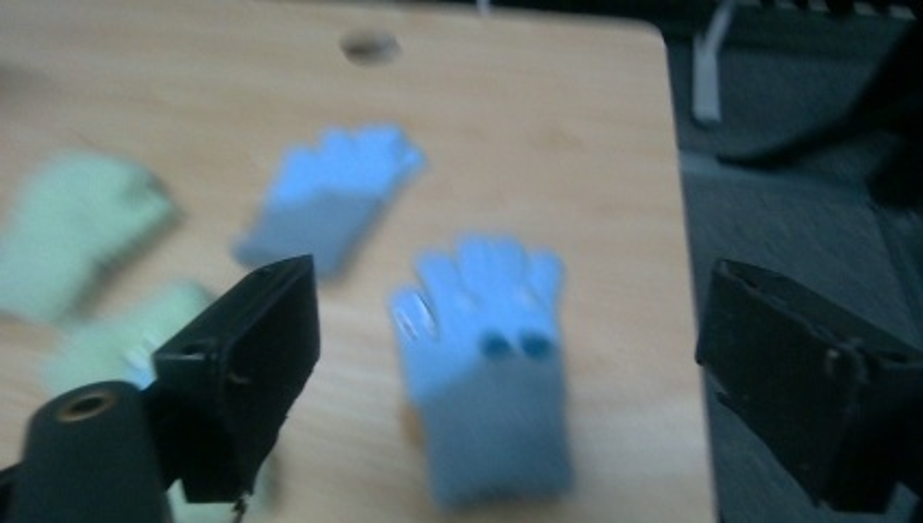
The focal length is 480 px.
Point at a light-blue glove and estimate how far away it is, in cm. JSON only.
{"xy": [475, 323], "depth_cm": 22.7}
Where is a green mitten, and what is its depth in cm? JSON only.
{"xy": [90, 208], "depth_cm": 28.0}
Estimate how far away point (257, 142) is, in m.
0.338
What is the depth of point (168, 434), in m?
0.063
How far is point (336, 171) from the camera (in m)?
0.304
